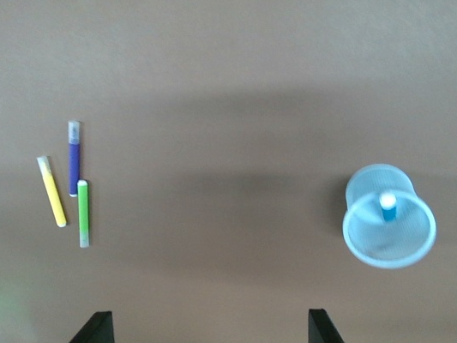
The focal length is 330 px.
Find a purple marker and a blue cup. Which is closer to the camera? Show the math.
Purple marker: pixel (73, 125), depth ≈ 52.6 cm
Blue cup: pixel (389, 225), depth ≈ 42.3 cm
Comparison: 42.3 < 52.6
Closer: blue cup
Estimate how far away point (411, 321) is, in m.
0.484
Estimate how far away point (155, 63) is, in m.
0.457
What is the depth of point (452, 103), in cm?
37.3
